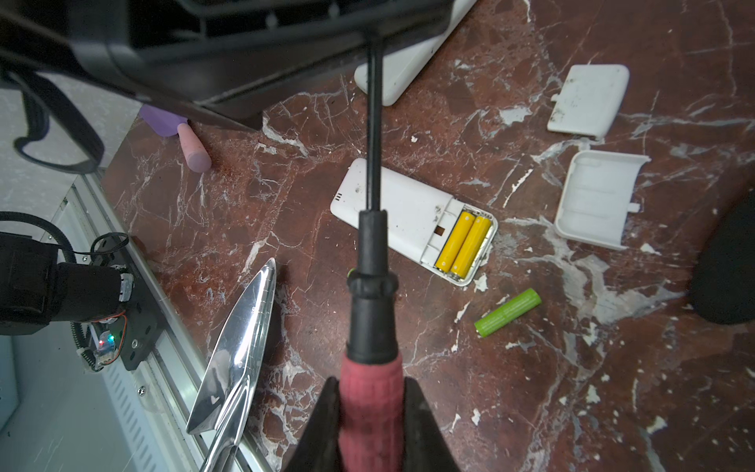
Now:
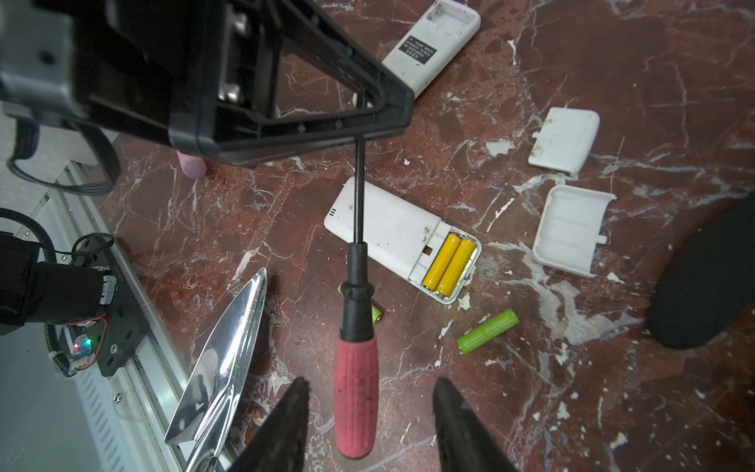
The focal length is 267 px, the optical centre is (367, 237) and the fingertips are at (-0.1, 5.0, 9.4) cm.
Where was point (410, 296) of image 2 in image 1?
[423, 279]
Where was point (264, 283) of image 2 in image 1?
[273, 273]
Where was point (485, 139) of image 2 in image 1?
[498, 107]
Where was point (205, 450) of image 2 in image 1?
[226, 439]
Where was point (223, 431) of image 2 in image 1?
[242, 421]
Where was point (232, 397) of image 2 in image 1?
[248, 387]
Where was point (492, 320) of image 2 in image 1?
[512, 301]
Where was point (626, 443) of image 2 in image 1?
[665, 427]
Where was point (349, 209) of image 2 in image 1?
[356, 192]
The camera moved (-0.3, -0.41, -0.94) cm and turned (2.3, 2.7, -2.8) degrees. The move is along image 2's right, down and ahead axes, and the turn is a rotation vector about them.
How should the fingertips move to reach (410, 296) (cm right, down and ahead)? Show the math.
Match in image 1: (423, 279)
Lens distortion: small
With the camera's turn undone = (423, 279) rotated by (-2.3, -2.7, 2.8) degrees = (408, 292)
Disparity in y = 292 - 296 = -4 px, too small to triangulate
Estimated depth ≈ 21.8 cm
Right of the camera ≈ 3.5 cm
Down from the camera ≈ 4.5 cm
From the fingertips = (right, down, depth) - fingertips = (3.5, 4.5, 21.8) - (-0.1, 5.0, 9.4) = (3.6, -0.5, 12.4) cm
Is that point where the fingertips would close? no
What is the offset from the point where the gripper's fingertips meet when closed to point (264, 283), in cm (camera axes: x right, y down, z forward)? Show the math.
Match in image 1: (273, 273)
Lens distortion: small
With the camera's turn undone = (273, 273) rotated by (-2.3, -2.7, 2.8) degrees = (256, 280)
Disparity in x = 256 - 264 = -8 px, too small to triangulate
Estimated depth ≈ 25.4 cm
Right of the camera ≈ -9.9 cm
Down from the camera ≈ 4.1 cm
From the fingertips = (right, down, depth) - fingertips = (-9.9, 4.1, 25.4) - (-0.1, 5.0, 9.4) = (-9.8, -0.9, 16.0) cm
Is that point where the fingertips would close? no
